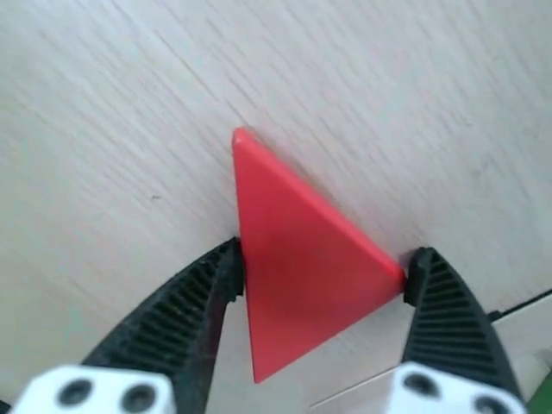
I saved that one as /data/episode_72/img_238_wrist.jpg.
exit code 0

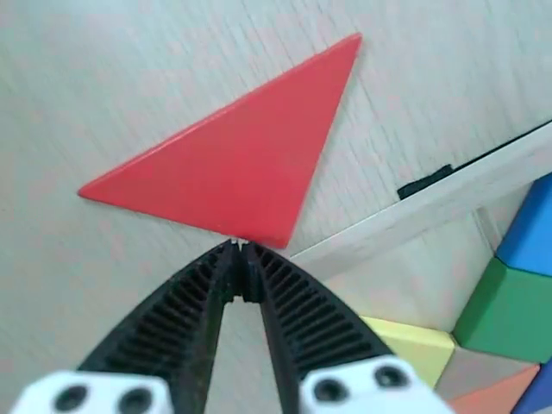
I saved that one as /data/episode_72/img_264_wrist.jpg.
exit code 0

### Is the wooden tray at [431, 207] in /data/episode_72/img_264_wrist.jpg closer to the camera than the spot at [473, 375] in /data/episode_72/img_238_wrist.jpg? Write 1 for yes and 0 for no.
0

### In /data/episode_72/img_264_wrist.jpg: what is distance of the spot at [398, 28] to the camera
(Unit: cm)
11.4 centimetres

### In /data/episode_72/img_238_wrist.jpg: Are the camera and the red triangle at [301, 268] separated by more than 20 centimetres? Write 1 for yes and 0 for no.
0

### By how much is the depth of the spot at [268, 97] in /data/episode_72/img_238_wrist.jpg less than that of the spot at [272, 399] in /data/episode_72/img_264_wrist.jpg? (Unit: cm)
6.8 centimetres

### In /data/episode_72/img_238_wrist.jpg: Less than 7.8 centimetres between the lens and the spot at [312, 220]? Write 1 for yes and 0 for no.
0

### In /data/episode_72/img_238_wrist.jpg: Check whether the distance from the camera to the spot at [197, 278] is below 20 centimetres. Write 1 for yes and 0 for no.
1

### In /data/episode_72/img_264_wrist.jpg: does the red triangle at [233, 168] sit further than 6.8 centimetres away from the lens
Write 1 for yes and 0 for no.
1

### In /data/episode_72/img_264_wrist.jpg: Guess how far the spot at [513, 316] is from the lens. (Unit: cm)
14.1 centimetres

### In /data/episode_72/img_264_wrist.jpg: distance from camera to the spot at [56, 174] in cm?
12.9 centimetres

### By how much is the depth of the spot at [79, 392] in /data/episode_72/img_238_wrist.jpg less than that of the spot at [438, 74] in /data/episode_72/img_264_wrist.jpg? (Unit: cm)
4.5 centimetres

